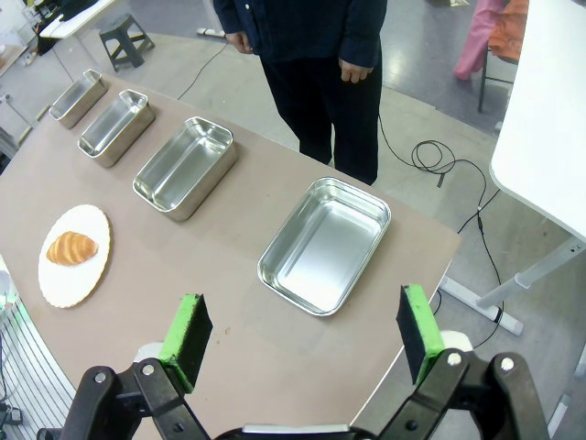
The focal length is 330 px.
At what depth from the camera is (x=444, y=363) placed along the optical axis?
8.3 centimetres

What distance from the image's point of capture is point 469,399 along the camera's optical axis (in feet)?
0.268

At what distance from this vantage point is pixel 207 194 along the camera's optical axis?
0.564 metres

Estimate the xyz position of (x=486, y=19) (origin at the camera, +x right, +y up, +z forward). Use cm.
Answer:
(103.8, 111.0, 131.4)

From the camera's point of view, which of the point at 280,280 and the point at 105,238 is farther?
the point at 105,238

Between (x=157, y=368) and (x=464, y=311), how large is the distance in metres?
1.401

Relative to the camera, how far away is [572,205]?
0.447 meters

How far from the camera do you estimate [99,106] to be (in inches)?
30.28

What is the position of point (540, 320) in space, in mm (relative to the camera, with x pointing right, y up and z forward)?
(1076, -409, 1116)

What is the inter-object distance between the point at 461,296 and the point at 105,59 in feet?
11.358

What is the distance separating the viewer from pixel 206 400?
0.426 metres

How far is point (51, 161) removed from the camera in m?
0.723

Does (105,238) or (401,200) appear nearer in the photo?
(105,238)

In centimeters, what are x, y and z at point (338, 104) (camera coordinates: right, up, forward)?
(13.5, 36.8, 94.6)

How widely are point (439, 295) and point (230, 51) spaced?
2.157 meters

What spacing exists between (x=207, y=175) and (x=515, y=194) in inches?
20.98

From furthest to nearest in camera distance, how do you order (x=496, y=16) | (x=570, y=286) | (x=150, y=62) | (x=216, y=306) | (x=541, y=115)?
(x=150, y=62) → (x=496, y=16) → (x=570, y=286) → (x=541, y=115) → (x=216, y=306)

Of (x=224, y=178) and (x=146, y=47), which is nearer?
(x=224, y=178)

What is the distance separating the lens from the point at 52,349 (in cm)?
49.9

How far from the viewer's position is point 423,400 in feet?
0.234

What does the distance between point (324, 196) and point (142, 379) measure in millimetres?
440

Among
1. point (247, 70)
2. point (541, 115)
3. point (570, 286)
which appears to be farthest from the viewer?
point (247, 70)

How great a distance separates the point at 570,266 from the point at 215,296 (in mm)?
1596
